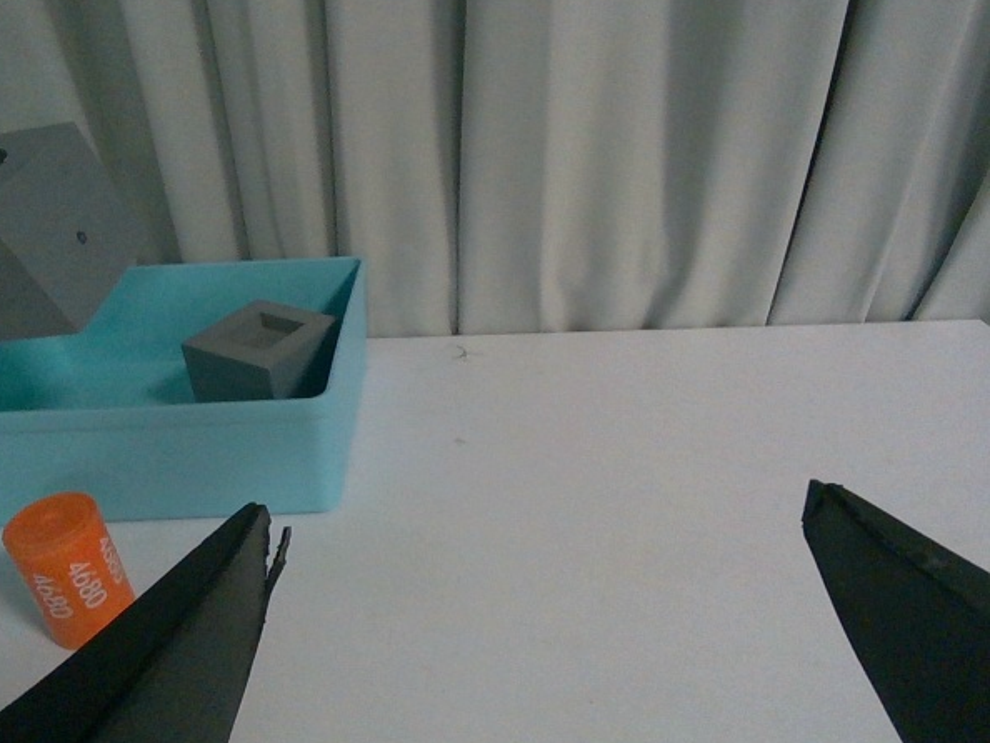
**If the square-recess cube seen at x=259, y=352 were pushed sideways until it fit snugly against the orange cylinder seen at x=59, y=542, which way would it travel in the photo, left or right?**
Left.

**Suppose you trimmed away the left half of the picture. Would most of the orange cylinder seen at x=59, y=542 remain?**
No.

